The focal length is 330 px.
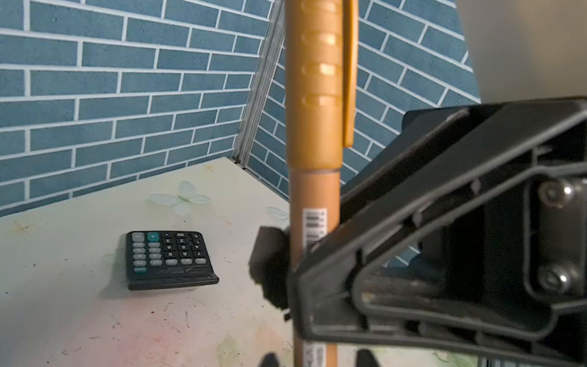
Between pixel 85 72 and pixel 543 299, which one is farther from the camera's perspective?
pixel 85 72

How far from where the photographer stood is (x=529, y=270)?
8.6 centimetres

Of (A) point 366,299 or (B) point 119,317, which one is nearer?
(A) point 366,299

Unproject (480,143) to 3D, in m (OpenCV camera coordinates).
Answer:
(0.047, -0.009, 0.080)

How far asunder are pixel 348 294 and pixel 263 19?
0.787m

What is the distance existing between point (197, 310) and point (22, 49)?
39.5 cm

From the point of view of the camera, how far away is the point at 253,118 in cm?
89.4

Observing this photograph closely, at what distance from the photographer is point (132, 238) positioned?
1.804 feet

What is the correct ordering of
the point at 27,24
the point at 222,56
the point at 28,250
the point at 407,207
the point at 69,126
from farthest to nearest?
the point at 222,56 > the point at 69,126 > the point at 28,250 > the point at 27,24 > the point at 407,207

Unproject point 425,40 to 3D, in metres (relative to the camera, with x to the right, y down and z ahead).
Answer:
(0.261, -0.260, 0.627)

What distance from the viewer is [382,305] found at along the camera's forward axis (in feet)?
0.255

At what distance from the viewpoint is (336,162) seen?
7.7 centimetres

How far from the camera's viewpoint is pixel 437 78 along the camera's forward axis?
0.635 m

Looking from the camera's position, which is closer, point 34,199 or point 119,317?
point 119,317

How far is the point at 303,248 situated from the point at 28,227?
599mm

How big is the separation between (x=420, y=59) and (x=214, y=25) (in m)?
0.416

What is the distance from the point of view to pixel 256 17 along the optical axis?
0.740 metres

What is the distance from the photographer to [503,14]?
0.099m

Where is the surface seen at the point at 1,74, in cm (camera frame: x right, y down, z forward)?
(-36.3, -12.9, 43.9)

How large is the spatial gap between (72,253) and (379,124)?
1.960ft

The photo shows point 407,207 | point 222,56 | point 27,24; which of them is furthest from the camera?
point 222,56

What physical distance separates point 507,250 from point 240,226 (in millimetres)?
627

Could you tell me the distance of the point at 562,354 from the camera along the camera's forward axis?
3.30 inches
